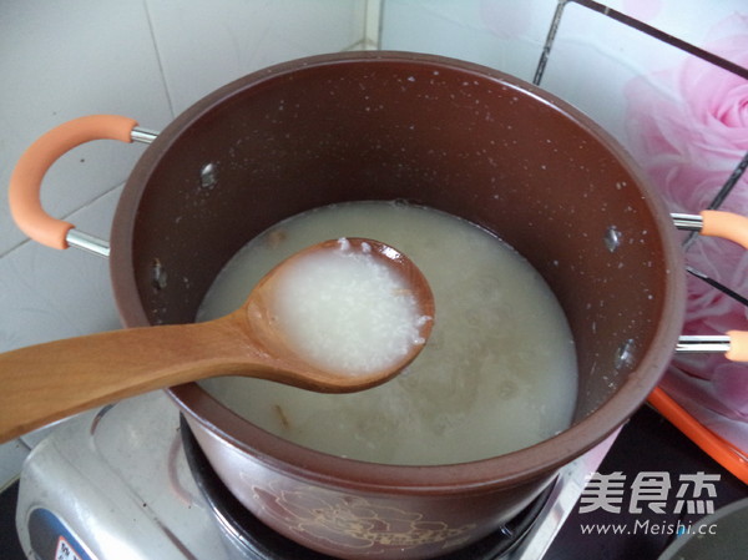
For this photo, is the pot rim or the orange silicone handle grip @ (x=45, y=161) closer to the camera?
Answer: the pot rim
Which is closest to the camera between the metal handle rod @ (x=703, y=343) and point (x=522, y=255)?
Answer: the metal handle rod @ (x=703, y=343)
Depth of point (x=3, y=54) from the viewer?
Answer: 479 millimetres
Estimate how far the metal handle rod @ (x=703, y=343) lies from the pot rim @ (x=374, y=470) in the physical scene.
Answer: 173 millimetres
